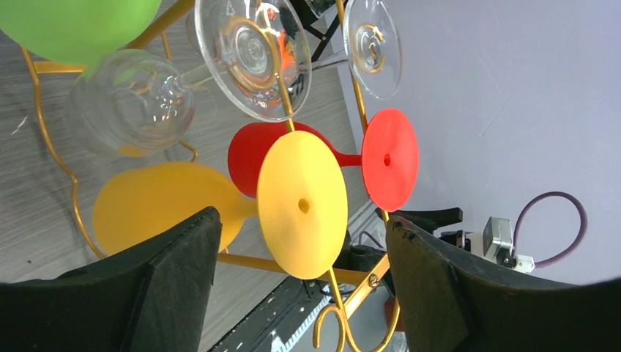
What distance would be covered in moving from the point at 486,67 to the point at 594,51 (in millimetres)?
177

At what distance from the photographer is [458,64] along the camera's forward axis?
2.353 feet

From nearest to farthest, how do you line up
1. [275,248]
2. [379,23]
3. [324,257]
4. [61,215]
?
[275,248] < [324,257] < [379,23] < [61,215]

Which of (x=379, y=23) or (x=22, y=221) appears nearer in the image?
(x=379, y=23)

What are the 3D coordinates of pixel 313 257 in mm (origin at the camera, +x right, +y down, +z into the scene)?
(2, 42, 165)

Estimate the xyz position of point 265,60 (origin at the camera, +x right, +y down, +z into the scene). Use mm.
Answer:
(-22, -57, 155)

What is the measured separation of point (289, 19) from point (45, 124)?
1.102 ft

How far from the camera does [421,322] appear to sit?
0.10 meters

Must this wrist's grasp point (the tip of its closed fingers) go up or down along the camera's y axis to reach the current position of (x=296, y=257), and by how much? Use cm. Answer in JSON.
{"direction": "down", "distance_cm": 2.1}

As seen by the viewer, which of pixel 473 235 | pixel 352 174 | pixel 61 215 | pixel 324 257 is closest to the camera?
pixel 324 257

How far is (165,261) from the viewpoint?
0.284ft

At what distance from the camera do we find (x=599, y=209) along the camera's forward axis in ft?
2.20

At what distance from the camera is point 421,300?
0.10m

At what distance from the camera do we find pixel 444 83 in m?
0.75

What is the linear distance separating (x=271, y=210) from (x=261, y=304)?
1.595 feet

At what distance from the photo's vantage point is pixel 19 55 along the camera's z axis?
0.34m

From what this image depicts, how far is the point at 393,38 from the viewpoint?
242 millimetres

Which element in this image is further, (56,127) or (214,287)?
(214,287)

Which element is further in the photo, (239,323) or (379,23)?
(239,323)

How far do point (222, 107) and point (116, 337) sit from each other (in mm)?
509

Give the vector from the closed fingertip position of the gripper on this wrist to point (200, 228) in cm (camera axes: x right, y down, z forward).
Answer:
(-3.7, 0.0, -3.5)

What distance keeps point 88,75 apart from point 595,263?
0.97 m

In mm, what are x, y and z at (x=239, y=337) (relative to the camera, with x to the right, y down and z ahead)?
(-120, 270, 529)

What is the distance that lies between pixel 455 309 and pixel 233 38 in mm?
131

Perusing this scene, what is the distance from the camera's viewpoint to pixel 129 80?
193mm

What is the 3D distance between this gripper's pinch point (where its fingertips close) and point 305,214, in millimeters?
19

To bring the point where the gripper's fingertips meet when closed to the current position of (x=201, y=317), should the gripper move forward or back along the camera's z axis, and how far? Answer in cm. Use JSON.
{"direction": "back", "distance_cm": 3.1}
